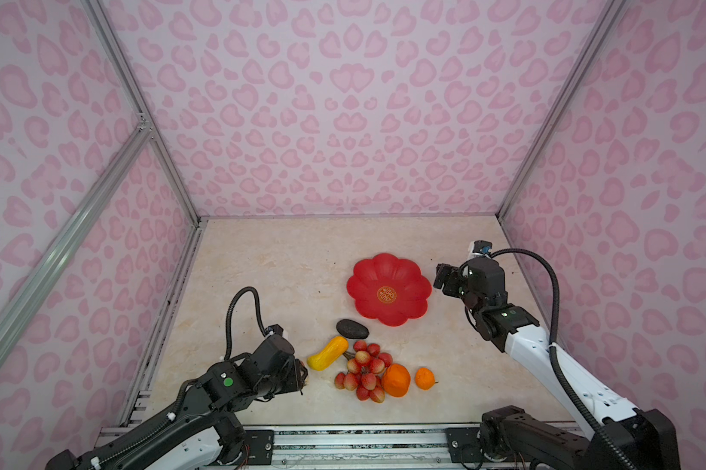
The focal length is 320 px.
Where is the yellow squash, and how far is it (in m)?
(318, 361), 0.841 m
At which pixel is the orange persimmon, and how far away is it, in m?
(396, 379), 0.792 m
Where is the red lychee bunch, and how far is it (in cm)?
(367, 366), 79.6 cm
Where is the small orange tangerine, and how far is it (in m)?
(424, 377), 0.811 m
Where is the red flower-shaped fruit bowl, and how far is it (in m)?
(391, 290), 1.023 m
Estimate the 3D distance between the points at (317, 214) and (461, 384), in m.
0.756
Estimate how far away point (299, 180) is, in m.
1.147
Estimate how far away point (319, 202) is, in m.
1.220
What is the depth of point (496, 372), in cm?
85.6
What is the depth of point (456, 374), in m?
0.859
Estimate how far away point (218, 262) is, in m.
1.113
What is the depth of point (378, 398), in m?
0.773
